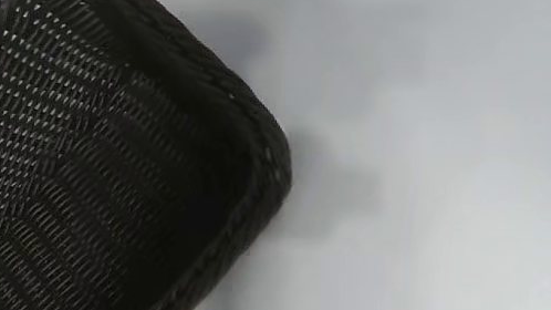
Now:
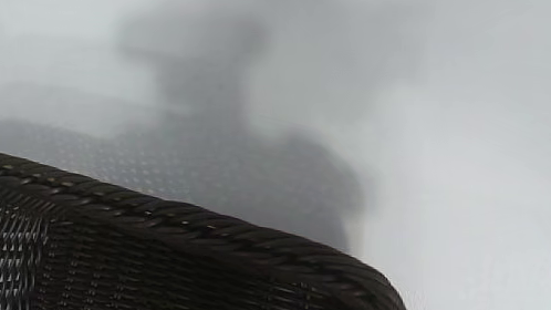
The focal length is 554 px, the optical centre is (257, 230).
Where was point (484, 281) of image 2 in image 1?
[485, 280]
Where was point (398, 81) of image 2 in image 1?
[404, 79]
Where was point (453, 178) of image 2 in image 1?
[456, 177]
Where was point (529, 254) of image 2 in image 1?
[531, 253]
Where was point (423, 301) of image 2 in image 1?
[424, 299]
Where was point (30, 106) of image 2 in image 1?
hidden
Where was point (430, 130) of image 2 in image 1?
[435, 128]
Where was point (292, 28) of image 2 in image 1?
[299, 24]
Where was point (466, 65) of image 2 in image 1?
[472, 64]
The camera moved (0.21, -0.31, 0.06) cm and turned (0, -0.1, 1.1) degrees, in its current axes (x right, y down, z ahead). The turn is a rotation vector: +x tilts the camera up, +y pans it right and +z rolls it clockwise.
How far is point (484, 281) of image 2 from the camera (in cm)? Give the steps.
Same point in image 1: (485, 280)
Lens distortion: small
Without the rotation = (485, 280) rotated by (0, 0.1, -1.1) degrees = (487, 276)
Shift in y = 276 - 281 = -5 px, too small to triangulate
Depth by eye ≈ 29.8 cm
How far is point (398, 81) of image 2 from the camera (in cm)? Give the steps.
Same point in image 1: (404, 79)
Lens distortion: small
Without the rotation = (404, 79) rotated by (0, 0.1, -1.1) degrees = (402, 76)
Shift in y = 76 - 81 = -5 px, too small to triangulate
Depth by eye ≈ 31.7 cm
